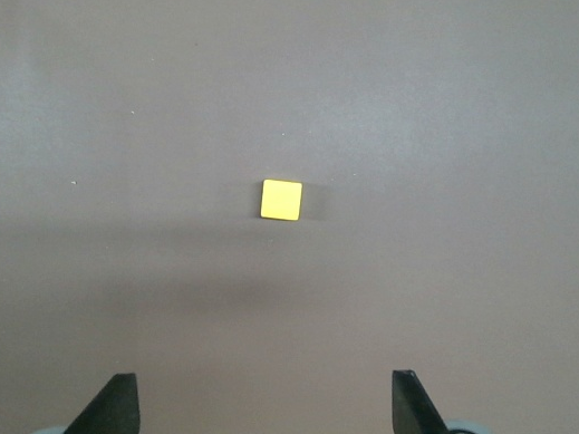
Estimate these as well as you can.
What's the 3D distance point (193, 433) to point (172, 18) in millimetres? Tell me briefly.
Answer: 608 millimeters or so.
Find the distance between point (205, 340) and the camera. Answer in millimetres. Tell me briefly.
Answer: 641 millimeters from the camera.
What depth does the camera see point (1, 46) at in millimetres? Tell me briefly.
Answer: Its depth is about 599 millimeters.
